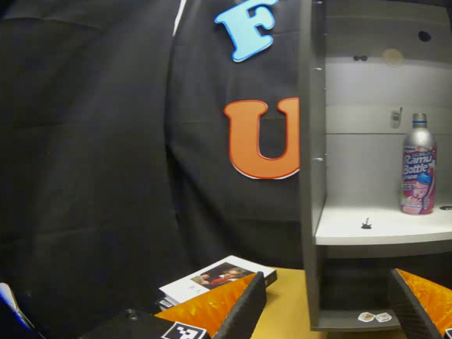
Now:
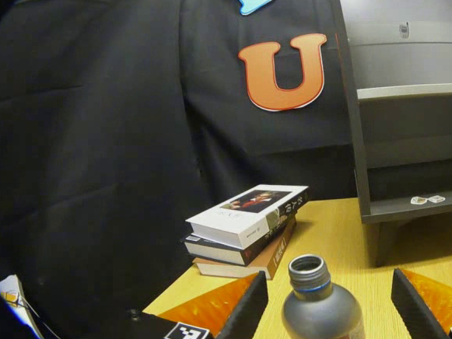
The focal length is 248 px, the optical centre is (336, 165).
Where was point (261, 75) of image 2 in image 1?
[245, 136]
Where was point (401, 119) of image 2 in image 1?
hidden
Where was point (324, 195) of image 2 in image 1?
[294, 267]
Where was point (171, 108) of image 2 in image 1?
[154, 156]
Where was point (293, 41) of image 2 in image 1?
[281, 103]
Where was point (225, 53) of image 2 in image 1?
[211, 104]
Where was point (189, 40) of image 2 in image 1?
[179, 81]
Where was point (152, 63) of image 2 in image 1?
[137, 106]
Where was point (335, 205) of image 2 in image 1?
[301, 282]
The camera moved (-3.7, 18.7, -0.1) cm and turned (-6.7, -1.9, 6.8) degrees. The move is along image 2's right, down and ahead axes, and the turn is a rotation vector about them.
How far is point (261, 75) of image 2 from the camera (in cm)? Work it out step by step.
In image 1: (245, 136)
Lens distortion: too large to triangulate
Depth by eye ≈ 75.8 cm
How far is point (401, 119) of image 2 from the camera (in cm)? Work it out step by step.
In image 1: hidden, so can't triangulate
Depth by eye ≈ 57.5 cm
